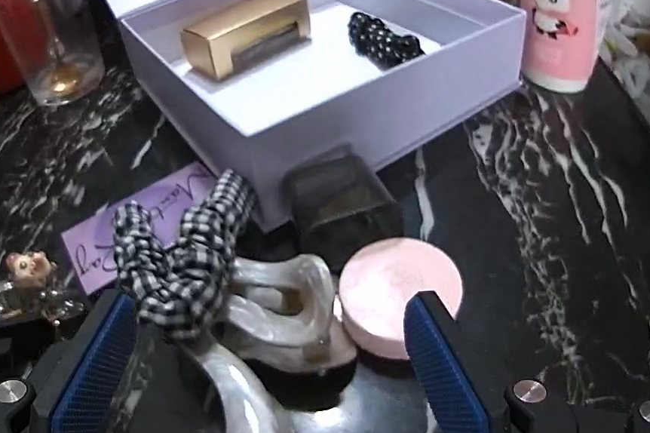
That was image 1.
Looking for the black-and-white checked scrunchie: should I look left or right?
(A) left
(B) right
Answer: A
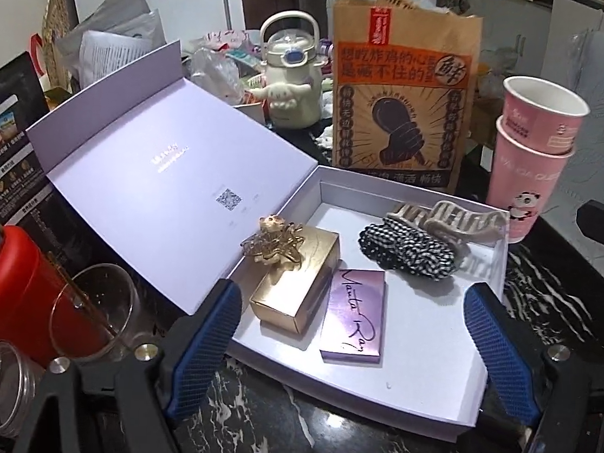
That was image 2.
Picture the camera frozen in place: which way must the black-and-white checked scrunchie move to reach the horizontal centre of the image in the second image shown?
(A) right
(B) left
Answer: B
